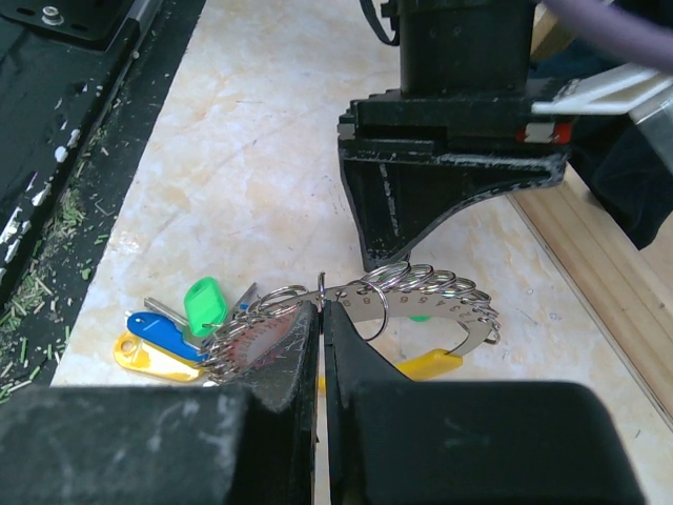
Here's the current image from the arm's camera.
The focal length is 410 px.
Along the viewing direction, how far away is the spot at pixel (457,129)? Approximately 16.5 centimeters.
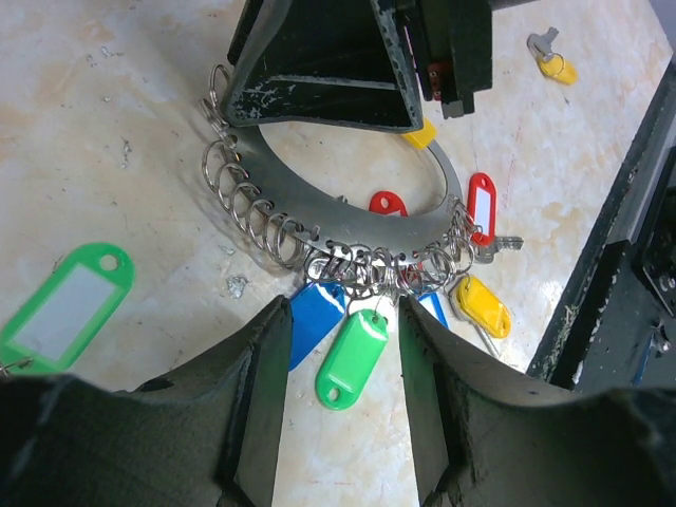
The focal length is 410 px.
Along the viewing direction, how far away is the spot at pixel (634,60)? Approximately 42.8 centimeters.
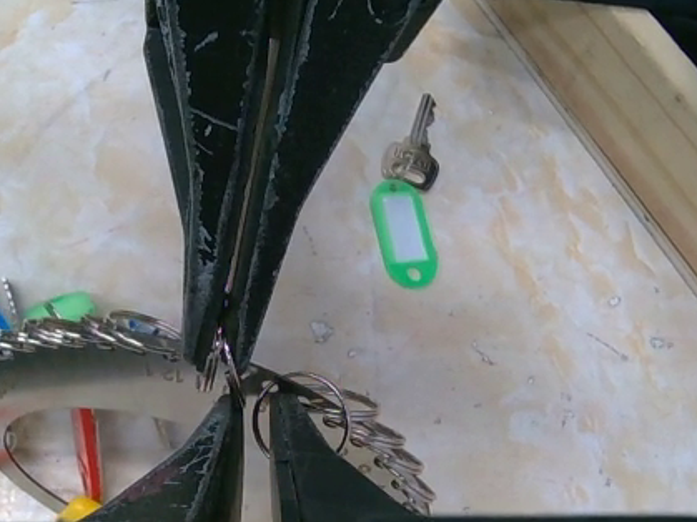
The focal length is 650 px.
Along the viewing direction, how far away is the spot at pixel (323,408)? Approximately 15.0 centimeters.
